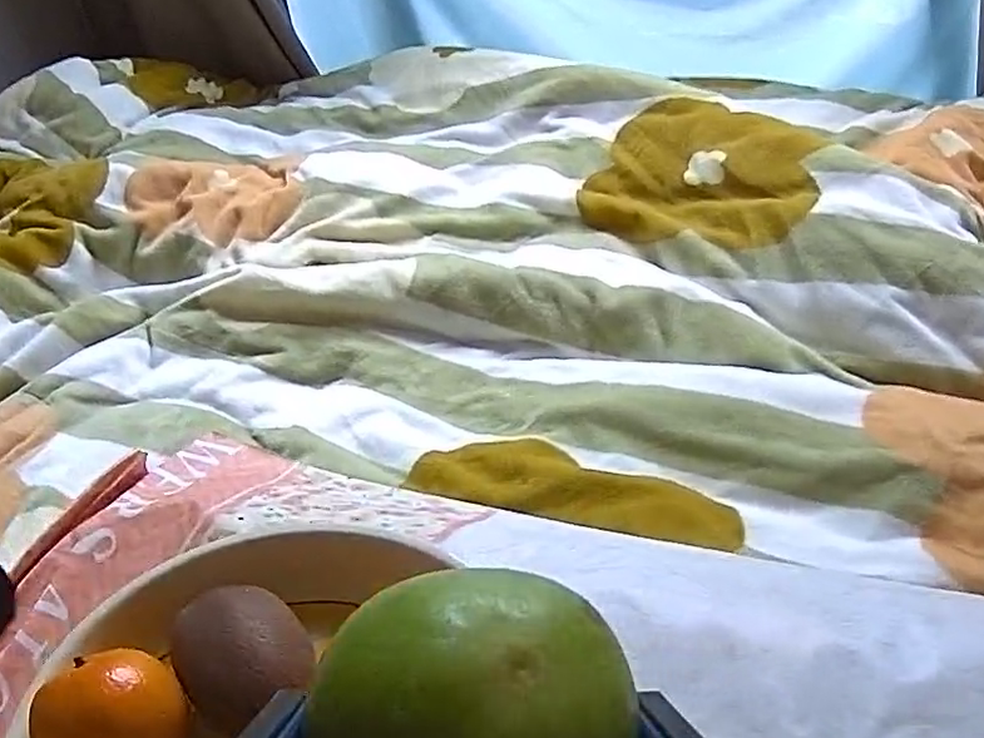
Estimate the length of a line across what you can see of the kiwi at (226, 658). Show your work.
Actual span: about 4.8 cm
Edge pixels: (184, 687), (294, 614)
Span in the image = sqrt((294 - 184)^2 + (687 - 614)^2) = 132 px
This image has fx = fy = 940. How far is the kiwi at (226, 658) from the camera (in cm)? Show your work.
Distance from the camera = focal length * actual span / span in the image = 940 * 4.8 / 132 = 34.2 cm
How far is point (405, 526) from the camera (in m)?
0.414
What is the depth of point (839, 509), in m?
0.599
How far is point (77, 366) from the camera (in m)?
0.929
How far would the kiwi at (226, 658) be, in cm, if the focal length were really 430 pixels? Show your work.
Distance from the camera = focal length * actual span / span in the image = 430 * 4.8 / 132 = 15.6 cm
